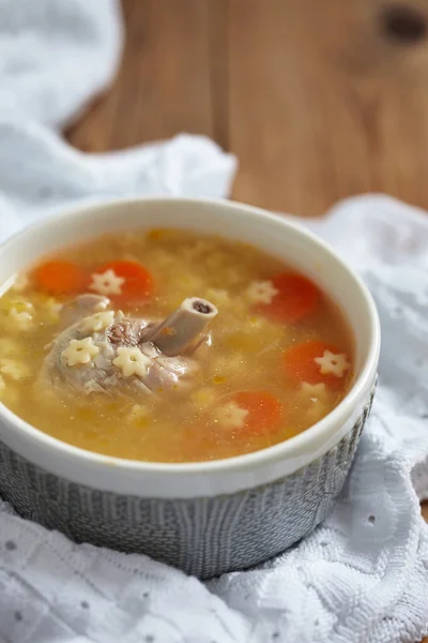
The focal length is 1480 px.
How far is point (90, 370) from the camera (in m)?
0.454
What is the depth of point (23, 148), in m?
0.602
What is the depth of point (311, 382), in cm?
46.8
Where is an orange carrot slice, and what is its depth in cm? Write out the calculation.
Location: (308, 365)
Opposite edges: (285, 353), (345, 378)
Size in pixels = sqrt((345 - 285)^2 + (378 - 353)^2) = 65 px
Real size: about 2.1 cm
Distance = focal length * real size / size in pixels = 1480 * 2.1 / 65 = 47.8 cm
